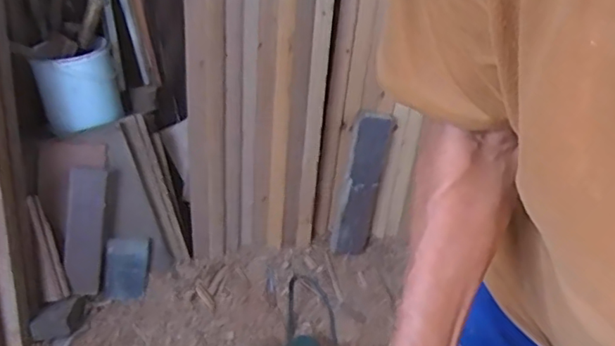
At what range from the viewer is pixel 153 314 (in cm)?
121.7

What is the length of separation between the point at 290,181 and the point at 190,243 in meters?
0.274

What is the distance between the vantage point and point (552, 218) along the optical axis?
1.160 feet

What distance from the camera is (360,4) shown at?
3.856ft

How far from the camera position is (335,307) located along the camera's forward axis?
1.292m

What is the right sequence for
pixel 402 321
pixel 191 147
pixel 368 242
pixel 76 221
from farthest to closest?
pixel 368 242 → pixel 191 147 → pixel 76 221 → pixel 402 321

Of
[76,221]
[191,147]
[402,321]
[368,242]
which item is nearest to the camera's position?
[402,321]

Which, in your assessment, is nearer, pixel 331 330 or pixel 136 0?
pixel 331 330

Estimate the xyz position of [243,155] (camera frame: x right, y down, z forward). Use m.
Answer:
(-0.149, -0.041, 1.296)

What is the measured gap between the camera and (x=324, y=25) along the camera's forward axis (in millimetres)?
1147

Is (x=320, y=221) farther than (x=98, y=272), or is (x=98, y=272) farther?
(x=320, y=221)

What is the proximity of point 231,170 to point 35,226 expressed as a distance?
0.427 metres

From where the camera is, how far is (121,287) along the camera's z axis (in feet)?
3.979

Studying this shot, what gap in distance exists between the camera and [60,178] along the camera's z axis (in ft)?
3.849

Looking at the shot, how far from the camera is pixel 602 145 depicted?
271 mm

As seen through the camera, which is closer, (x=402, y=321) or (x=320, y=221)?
(x=402, y=321)

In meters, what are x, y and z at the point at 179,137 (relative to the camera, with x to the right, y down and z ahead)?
(-0.298, -0.083, 1.312)

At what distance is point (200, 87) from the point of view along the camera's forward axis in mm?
1187

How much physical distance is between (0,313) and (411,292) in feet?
3.080

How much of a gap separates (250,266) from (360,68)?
52.8cm

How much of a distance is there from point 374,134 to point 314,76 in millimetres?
193

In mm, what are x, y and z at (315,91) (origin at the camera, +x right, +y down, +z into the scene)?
(18, -178, 1230)

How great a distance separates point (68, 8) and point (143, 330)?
823 millimetres
